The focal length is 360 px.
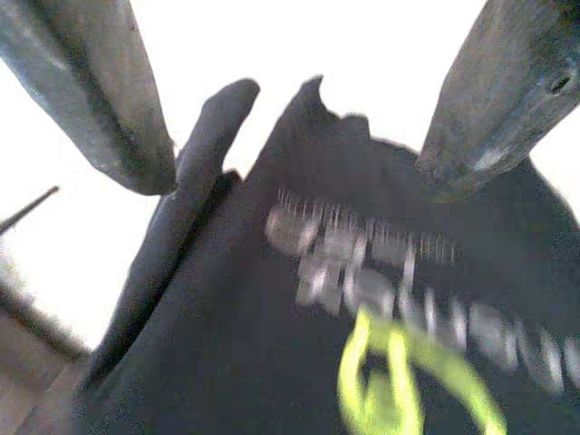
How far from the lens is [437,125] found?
0.286ft

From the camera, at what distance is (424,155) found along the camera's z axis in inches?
3.71

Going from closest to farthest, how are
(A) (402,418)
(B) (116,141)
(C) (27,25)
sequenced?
(C) (27,25) → (B) (116,141) → (A) (402,418)

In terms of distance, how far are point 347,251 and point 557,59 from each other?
164 millimetres

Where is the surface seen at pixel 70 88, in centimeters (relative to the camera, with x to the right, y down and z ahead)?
(-3.4, -2.1, 5.5)

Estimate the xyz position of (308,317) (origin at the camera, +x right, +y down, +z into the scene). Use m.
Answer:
(0.009, 0.044, 0.168)

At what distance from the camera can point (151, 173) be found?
0.08 m

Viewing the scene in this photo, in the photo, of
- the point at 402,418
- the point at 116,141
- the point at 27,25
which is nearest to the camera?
the point at 27,25

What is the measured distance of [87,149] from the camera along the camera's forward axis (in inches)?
2.75

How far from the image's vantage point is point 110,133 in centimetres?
6.6

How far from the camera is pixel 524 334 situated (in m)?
0.20

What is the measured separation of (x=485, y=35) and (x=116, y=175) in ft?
0.26

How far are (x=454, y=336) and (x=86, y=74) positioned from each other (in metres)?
0.19

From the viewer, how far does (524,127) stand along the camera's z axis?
0.06m

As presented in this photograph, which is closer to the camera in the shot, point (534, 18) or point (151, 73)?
point (534, 18)

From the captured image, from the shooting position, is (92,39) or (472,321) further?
(472,321)

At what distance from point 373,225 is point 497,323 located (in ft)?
0.30

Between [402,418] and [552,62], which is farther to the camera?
[402,418]

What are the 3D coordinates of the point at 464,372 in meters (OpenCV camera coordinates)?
(0.080, 0.068, 0.163)

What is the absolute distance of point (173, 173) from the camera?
3.58 inches

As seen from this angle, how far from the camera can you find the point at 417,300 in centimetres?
19.7

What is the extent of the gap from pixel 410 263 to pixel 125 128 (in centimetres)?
19.0

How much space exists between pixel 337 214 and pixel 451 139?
15.5 centimetres
